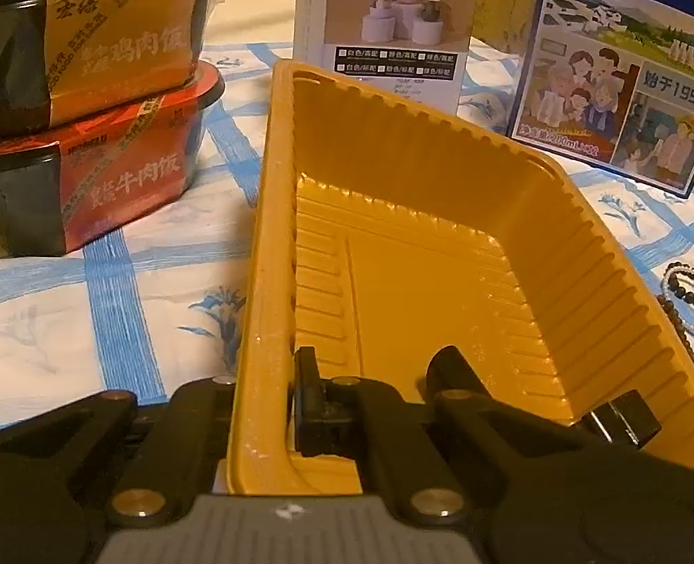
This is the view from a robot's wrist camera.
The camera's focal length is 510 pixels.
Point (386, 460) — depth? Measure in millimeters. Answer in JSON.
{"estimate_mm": 75}
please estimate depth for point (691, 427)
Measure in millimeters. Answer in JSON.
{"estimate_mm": 185}
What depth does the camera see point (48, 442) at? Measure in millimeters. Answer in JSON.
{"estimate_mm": 70}
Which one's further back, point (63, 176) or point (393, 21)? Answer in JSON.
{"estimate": "point (393, 21)"}
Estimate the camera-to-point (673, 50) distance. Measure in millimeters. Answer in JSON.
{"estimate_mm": 384}
